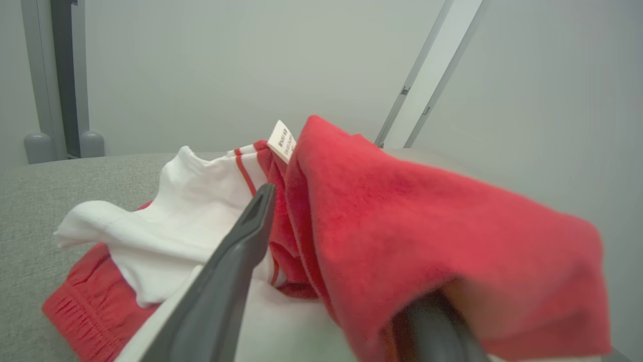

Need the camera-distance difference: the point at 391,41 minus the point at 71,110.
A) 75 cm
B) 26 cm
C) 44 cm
C) 44 cm

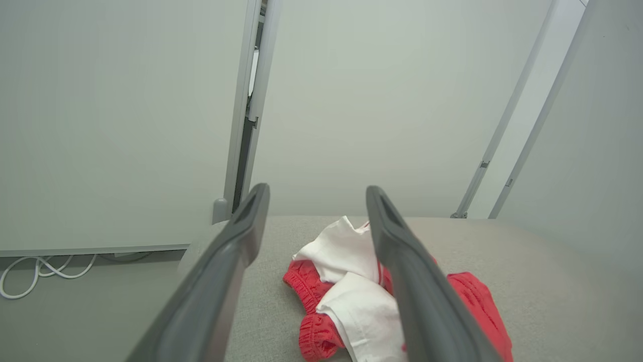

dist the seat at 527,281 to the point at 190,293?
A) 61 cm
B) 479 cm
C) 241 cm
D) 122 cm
A) 61 cm

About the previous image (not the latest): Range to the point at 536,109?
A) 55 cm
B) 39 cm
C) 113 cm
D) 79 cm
D) 79 cm

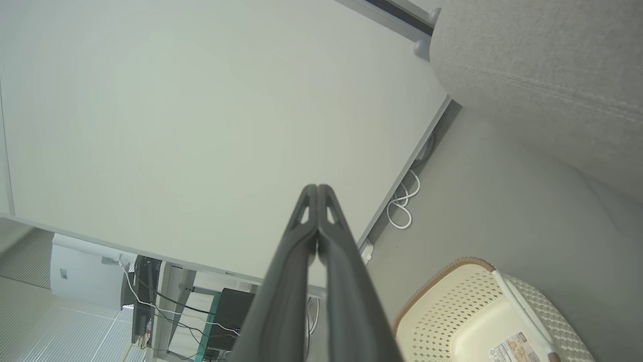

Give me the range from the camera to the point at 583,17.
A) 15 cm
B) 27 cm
A) 15 cm

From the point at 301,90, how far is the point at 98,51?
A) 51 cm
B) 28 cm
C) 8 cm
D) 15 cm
A) 51 cm

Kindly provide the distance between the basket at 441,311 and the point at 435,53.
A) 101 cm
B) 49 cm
B) 49 cm

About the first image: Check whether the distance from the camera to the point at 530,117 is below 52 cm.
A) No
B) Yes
A) No

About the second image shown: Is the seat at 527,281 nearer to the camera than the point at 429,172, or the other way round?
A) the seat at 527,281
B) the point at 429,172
A) the seat at 527,281

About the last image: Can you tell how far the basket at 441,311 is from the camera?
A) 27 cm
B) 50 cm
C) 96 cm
B) 50 cm

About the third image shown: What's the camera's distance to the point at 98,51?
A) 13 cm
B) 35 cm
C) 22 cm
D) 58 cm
D) 58 cm

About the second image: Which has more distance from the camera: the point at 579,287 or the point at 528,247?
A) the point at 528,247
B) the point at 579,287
A) the point at 528,247

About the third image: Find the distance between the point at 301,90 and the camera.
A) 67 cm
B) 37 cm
A) 67 cm

